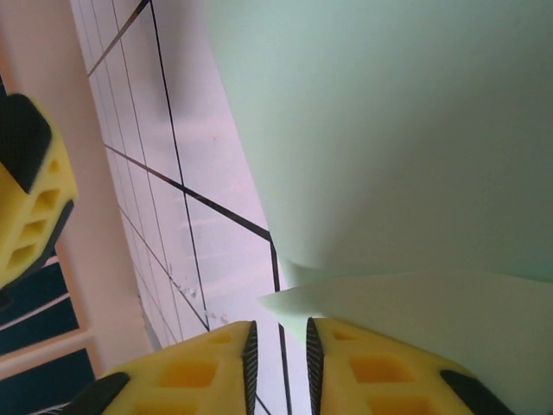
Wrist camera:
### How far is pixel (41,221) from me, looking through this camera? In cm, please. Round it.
~11 centimetres

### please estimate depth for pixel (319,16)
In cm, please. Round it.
~7 centimetres

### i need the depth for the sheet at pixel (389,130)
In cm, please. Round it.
~7 centimetres

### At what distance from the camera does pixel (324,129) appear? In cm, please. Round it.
~8 centimetres

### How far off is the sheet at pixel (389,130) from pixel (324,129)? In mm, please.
~19 millimetres

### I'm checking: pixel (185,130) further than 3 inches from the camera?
yes

